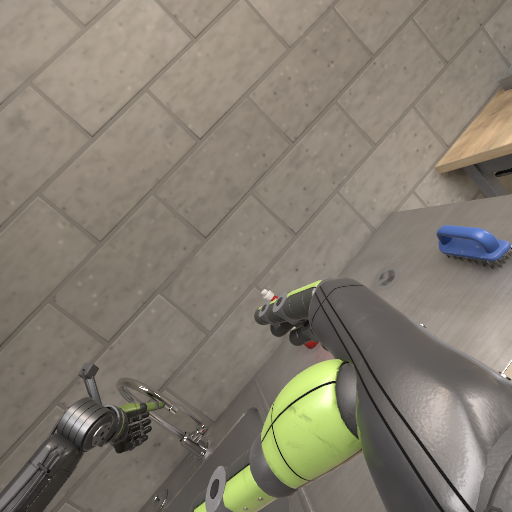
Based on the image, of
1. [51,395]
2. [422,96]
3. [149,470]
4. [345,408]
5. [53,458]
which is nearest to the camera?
[345,408]

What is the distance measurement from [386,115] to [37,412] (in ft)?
5.026

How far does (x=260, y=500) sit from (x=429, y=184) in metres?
1.250

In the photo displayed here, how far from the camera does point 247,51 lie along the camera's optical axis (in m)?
0.929

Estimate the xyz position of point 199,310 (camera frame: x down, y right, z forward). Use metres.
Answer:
(0.182, -0.189, 0.940)

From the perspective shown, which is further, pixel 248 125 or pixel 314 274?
pixel 314 274

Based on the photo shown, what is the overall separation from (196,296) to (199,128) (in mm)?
548

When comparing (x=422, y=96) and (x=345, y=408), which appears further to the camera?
(x=422, y=96)

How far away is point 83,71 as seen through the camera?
83.5 centimetres

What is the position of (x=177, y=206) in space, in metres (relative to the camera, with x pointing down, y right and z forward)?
(-0.160, -0.253, 0.908)

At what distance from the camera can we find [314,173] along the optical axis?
0.997 metres

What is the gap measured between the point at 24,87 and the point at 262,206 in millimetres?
773

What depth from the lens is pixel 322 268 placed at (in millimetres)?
1021

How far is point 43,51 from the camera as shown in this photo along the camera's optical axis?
0.813 m

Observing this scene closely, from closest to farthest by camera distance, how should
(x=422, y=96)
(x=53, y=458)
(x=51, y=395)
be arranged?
(x=53, y=458)
(x=51, y=395)
(x=422, y=96)

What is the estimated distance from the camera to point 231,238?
949mm

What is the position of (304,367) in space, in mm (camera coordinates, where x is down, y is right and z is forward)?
(316, 137, 796)

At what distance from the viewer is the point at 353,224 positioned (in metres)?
1.037

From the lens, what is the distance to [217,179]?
36.58 inches

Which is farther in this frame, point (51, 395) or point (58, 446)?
point (51, 395)

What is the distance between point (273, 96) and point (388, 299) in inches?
29.44

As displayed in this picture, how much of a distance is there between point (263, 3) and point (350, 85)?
0.394 metres

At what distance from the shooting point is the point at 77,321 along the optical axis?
2.845 ft
